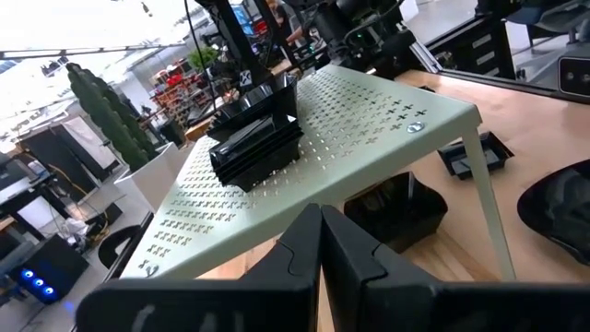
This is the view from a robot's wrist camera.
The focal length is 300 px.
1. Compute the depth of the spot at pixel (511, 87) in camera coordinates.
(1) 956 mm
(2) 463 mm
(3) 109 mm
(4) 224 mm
2
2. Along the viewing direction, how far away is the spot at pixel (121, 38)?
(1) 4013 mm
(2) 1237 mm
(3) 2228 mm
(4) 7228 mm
1
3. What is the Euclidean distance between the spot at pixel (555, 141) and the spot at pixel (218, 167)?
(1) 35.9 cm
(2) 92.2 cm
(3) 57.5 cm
1
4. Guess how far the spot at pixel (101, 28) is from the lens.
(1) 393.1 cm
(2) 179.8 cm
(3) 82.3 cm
1
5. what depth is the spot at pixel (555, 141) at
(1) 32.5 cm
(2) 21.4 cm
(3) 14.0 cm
1
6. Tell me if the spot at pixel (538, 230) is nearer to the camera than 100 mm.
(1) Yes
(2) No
2
